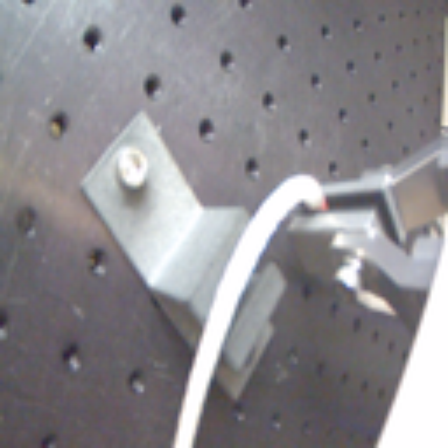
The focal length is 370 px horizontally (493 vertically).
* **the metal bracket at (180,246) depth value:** 124 millimeters.
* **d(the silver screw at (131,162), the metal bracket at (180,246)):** 28 millimeters.
